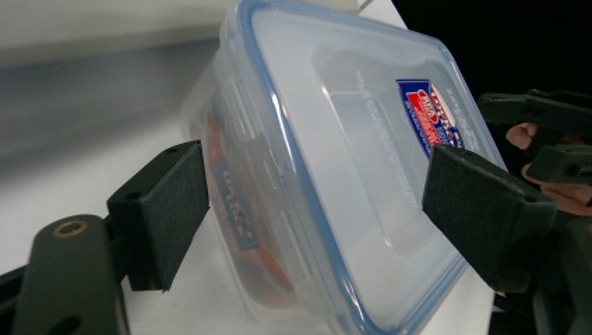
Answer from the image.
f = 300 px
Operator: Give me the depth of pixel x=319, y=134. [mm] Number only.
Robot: 96
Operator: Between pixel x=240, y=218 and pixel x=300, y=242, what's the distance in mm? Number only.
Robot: 39
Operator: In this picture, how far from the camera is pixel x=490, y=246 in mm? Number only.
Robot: 78
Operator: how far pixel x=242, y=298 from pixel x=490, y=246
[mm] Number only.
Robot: 101
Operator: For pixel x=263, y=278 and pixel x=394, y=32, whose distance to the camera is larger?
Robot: pixel x=394, y=32
